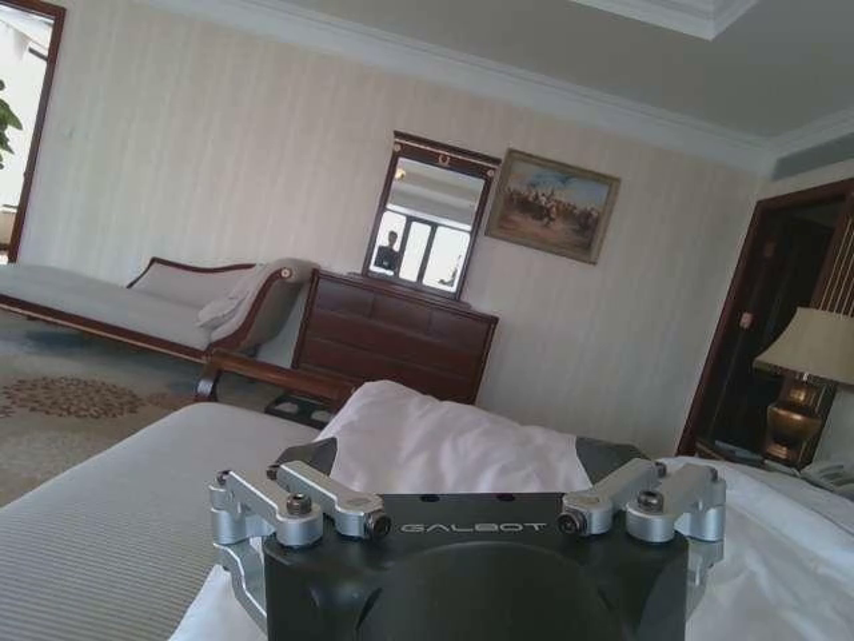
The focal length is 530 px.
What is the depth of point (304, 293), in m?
3.454
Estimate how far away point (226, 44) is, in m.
3.526
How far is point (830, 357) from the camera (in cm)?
228.8
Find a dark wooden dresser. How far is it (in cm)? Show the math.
Position in the image: (368, 330)
Edges: (304, 316), (487, 361)
Span in the image = √((487 - 304)² + (361 - 316)²) = 188 px
Real span ≈ 114.7 cm
Distance = focal length × real span / span in the image = 530 × 114.7 / 188 = 323.4 cm
